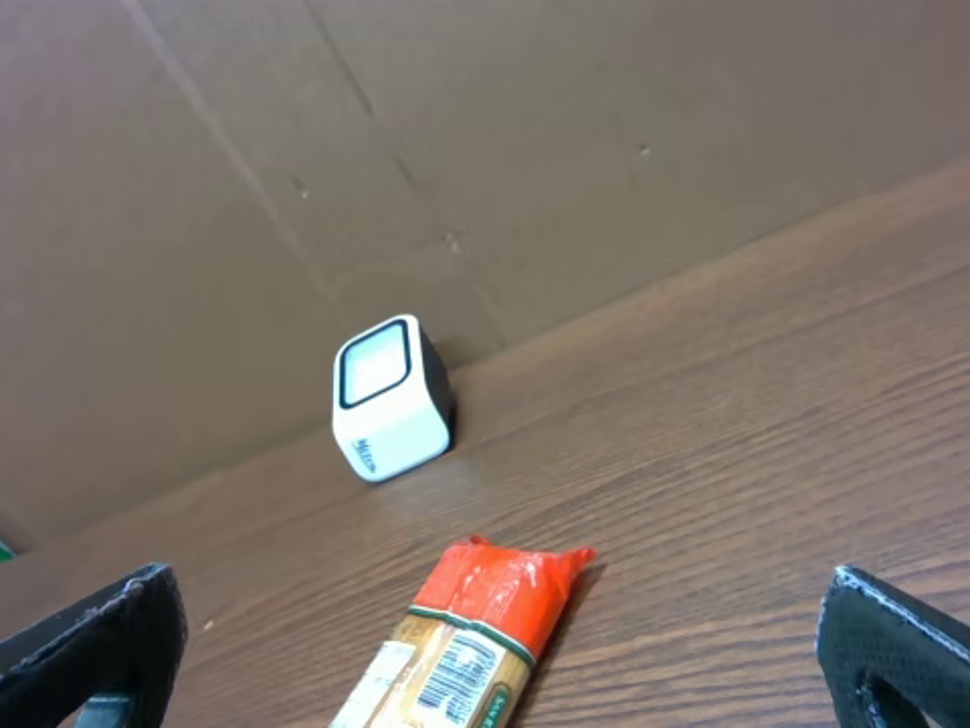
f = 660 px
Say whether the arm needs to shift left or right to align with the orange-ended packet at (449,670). left
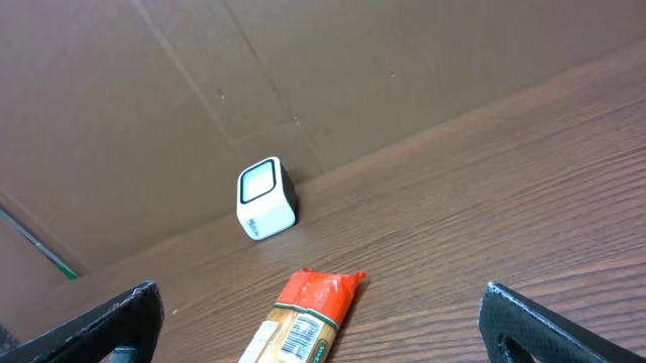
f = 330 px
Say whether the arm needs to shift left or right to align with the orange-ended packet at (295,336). left
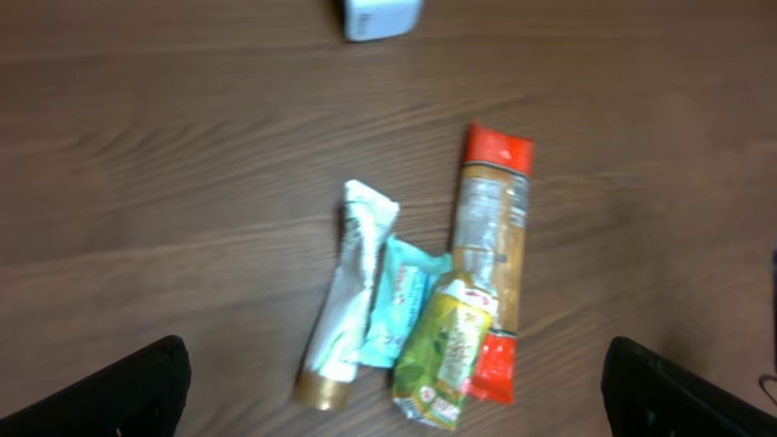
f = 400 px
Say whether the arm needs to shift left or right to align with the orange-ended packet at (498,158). right
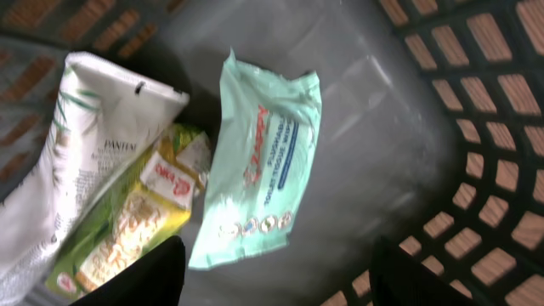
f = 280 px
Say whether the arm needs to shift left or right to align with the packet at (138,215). left
